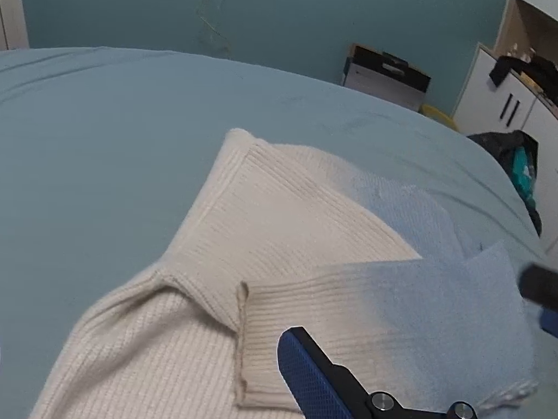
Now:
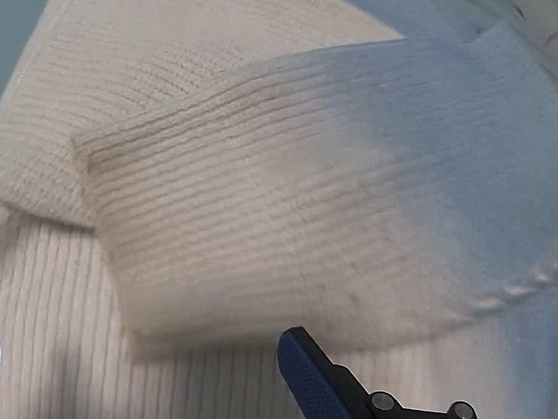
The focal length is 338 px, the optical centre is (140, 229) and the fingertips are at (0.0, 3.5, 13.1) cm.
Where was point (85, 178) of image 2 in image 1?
[242, 304]
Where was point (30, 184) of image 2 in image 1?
[213, 297]
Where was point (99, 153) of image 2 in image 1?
[255, 294]
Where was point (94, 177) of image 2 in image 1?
[248, 306]
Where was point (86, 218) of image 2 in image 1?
[234, 325]
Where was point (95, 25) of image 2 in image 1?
[249, 204]
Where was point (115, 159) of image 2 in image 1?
[260, 300]
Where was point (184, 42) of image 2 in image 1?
[299, 239]
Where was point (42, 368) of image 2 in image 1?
[175, 401]
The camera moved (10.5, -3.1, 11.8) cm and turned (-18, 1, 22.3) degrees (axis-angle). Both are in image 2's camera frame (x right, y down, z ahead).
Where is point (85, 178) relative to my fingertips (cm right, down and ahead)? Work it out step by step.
Match in image 1: (242, 304)
Lens distortion: small
Without the rotation = (242, 304) rotated by (18, -1, -22.3) degrees = (236, 156)
Parallax in x = 236 - 85 = 151 px
Pixels from centre = 236 - 140 = 96 px
Depth = (focal length × move right - pixels from centre × move ahead) / parallax = (338 × 10.5 - 96 × 11.8) / 151 = (3549 - 1132.8) / 151 = 2416.2 / 151 = 16.0 cm
Right of the camera = (x - centre x) × depth / focal length = (85 - 140) × 16.0 / 338 = -2.6 cm
Down from the camera = (y - centre y) × depth / focal length = (178 - 229) × 16.0 / 338 = -2.4 cm
Offset = (right, down, depth) - fingertips = (-2.6, -2.4, 16.0) - (0.0, 3.5, 13.1) = (-2.6, -5.9, 2.9) cm
If I closed now, would that point be between the fingertips? no
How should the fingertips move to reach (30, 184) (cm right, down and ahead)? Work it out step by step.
Match in image 1: (213, 297)
Lens distortion: small
Without the rotation = (213, 297) rotated by (18, -1, -22.3) degrees = (207, 161)
Parallax in x = 207 - 30 = 177 px
Pixels from centre = 207 - 140 = 67 px
Depth = (focal length × move right - pixels from centre × move ahead) / parallax = (338 × 10.5 - 67 × 11.8) / 177 = (3549 - 790.6) / 177 = 2758.4 / 177 = 15.6 cm
Right of the camera ≈ -5.3 cm
Down from the camera ≈ -2.2 cm
Offset = (right, down, depth) - fingertips = (-5.3, -2.2, 15.6) - (0.0, 3.5, 13.1) = (-5.3, -5.7, 2.5) cm
If I closed now, would that point be between the fingertips? no
